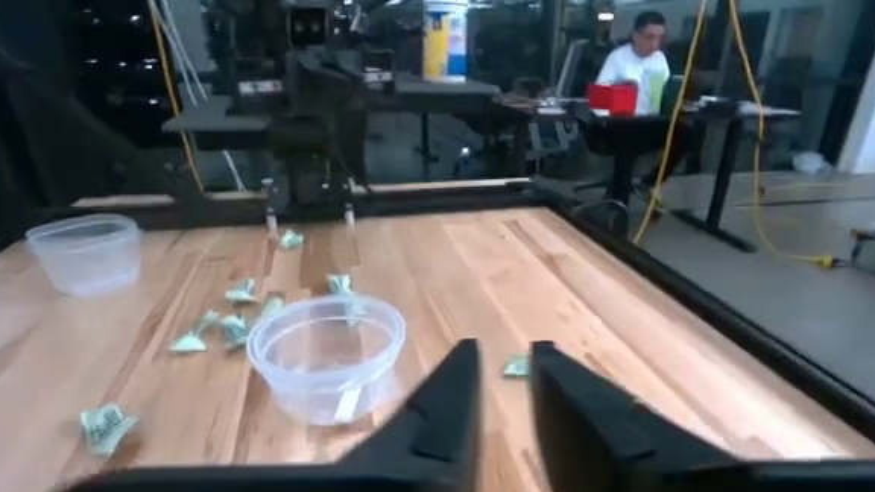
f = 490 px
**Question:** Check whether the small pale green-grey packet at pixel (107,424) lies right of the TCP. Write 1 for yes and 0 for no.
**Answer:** 0

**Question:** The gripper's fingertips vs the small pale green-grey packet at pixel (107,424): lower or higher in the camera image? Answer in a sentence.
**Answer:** The gripper's fingertips are higher in the camera image.

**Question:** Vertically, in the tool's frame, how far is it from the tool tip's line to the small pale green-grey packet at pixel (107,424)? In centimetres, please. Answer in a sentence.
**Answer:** From the hand camera's perspective, the small pale green-grey packet at pixel (107,424) is offset from the gripper centerline by 14.8 cm down.

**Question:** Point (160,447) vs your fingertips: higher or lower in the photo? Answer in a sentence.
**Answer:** Point (160,447) is lower in the photo.

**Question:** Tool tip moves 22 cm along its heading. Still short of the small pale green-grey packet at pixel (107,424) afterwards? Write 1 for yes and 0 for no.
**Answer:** 0

